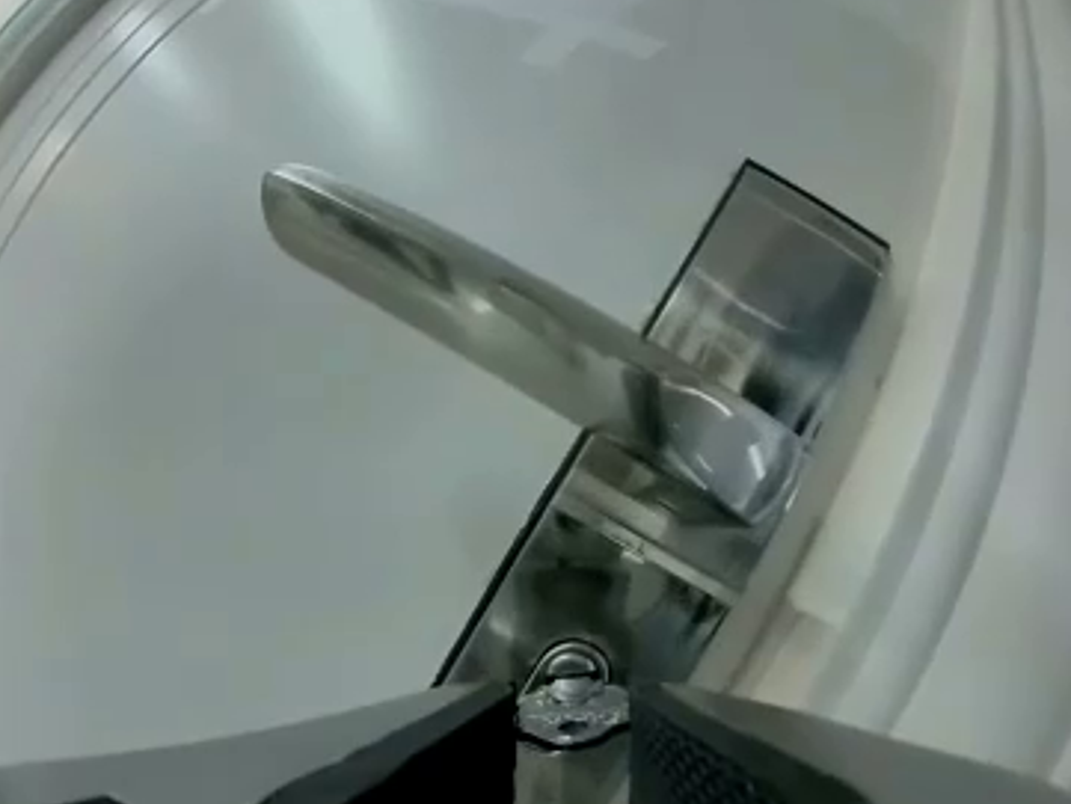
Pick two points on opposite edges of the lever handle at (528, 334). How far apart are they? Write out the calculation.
Real span ~ 2.0 cm
Endpoints: (503, 378), (555, 288)
Span in pixels = sqrt((555 - 503)**2 + (378 - 288)**2) = 104 px
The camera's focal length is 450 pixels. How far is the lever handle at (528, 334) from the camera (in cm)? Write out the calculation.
Distance from the camera = focal length * real span / span in pixels = 450 * 2.0 / 104 = 8.7 cm
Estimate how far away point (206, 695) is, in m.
0.137
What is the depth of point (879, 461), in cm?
12.6
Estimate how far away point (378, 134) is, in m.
0.164
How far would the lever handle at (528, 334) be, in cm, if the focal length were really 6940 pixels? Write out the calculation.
Distance from the camera = focal length * real span / span in pixels = 6940 * 2.0 / 104 = 133.5 cm
